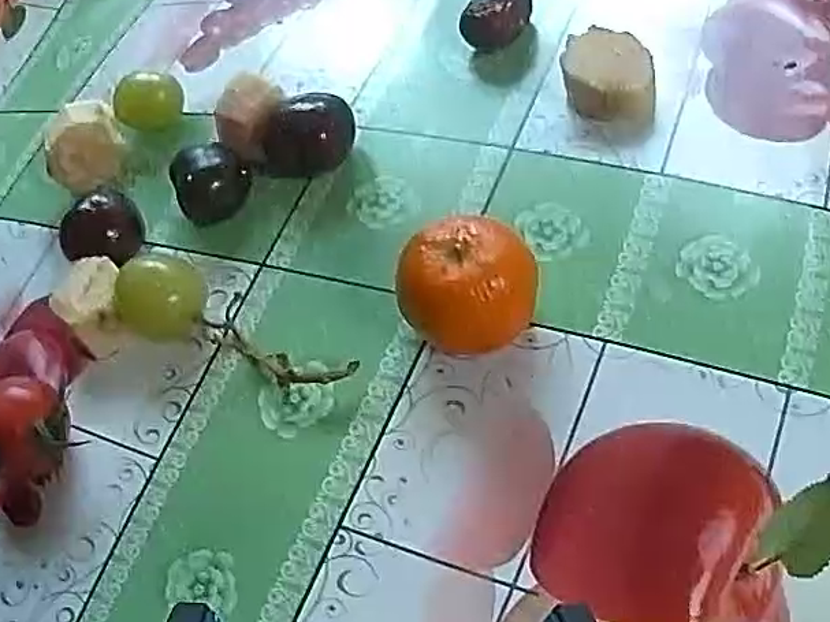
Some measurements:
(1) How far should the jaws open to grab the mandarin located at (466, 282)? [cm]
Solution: About 3.6 centimetres.
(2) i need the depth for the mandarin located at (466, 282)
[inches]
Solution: Looks like 7.9 inches.
